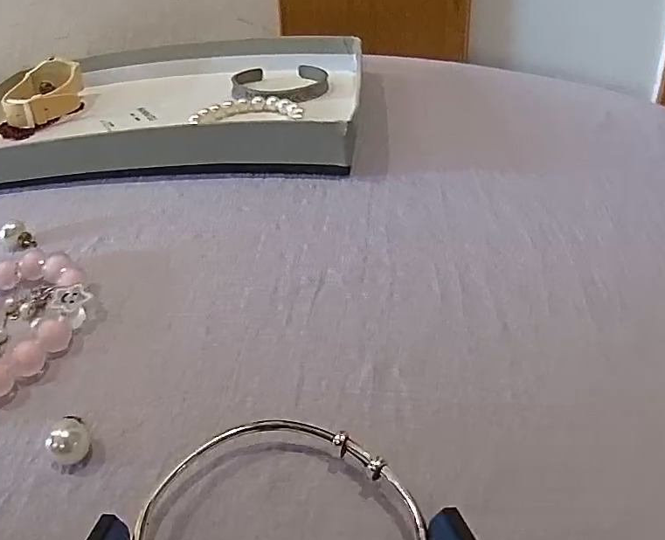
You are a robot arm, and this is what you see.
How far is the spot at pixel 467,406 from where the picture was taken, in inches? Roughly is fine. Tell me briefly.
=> 6 in or so.
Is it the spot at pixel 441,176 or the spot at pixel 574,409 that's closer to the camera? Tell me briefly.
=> Should be the spot at pixel 574,409.
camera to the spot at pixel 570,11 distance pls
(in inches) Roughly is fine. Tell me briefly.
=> Somewhere near 16 in.
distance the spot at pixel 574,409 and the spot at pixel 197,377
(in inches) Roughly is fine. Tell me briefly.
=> It comes to 5 in.
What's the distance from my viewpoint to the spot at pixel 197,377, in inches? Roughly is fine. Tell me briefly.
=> About 6 in.
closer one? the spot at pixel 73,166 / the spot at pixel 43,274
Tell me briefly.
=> The spot at pixel 43,274 is closer to the camera.
